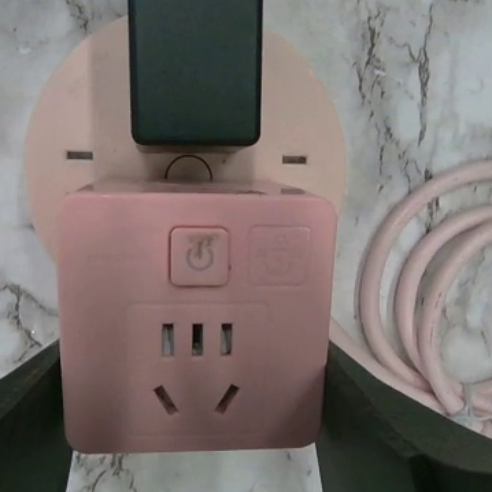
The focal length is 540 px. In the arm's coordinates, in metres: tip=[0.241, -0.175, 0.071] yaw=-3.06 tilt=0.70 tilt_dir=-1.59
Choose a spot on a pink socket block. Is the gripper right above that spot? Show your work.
Pink socket block: at (200, 317)
Going straight down, the gripper lands at: (196, 350)
Offset right in the picture ≈ 0.000 m
Offset up in the picture ≈ 0.018 m
Picture right, in the arm's axes = (cos(yaw), sin(yaw)) = (cos(-3.06), sin(-3.06)) = (-0.997, -0.082)
Picture up, in the arm's axes = (-sin(yaw), cos(yaw)) = (0.082, -0.997)
Move = offset right × picture right + offset up × picture up = 0.000 × (-0.997, -0.082) + 0.018 × (0.082, -0.997) = (0.001, -0.018) m
New position = tip + move = (0.241, -0.175) + (0.001, -0.018) = (0.242, -0.193) m
Distance to move = √(0.001² + (-0.018)²) = 0.018 m
Lined up (within 0.02 m)? 0.018 < 0.02, so yes
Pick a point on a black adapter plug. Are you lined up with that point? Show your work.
Black adapter plug: at (195, 43)
Going straight down, the gripper lands at: (196, 350)
Offset right in the picture ≈ 0.000 m
Offset up in the picture ≈ 0.078 m
Picture right, in the arm's axes = (cos(yaw), sin(yaw)) = (cos(-3.06), sin(-3.06)) = (-0.997, -0.082)
Picture up, in the arm's axes = (-sin(yaw), cos(yaw)) = (0.082, -0.997)
Move = offset right × picture right + offset up × picture up = 0.000 × (-0.997, -0.082) + 0.078 × (0.082, -0.997) = (0.006, -0.078) m
New position = tip + move = (0.241, -0.175) + (0.006, -0.078) = (0.247, -0.253) m
Distance to move = √(0.006² + (-0.078)²) = 0.078 m
Lined up (within 0.02 m)? 0.078 ≥ 0.02, so no
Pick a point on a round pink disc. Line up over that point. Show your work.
Round pink disc: at (313, 125)
Going straight down, the gripper lands at: (196, 350)
Offset right in the picture ≈ 0.038 m
Offset up in the picture ≈ 0.063 m
Picture right, in the arm's axes = (cos(yaw), sin(yaw)) = (cos(-3.06), sin(-3.06)) = (-0.997, -0.082)
Picture up, in the arm's axes = (-sin(yaw), cos(yaw)) = (0.082, -0.997)
Move = offset right × picture right + offset up × picture up = 0.038 × (-0.997, -0.082) + 0.063 × (0.082, -0.997) = (-0.033, -0.066) m
New position = tip + move = (0.241, -0.175) + (-0.033, -0.066) = (0.208, -0.241) m
Distance to move = √((-0.033)² + (-0.066)²) = 0.074 m
Lined up to begin with (within 0.02 m)? 0.074 ≥ 0.02, so no
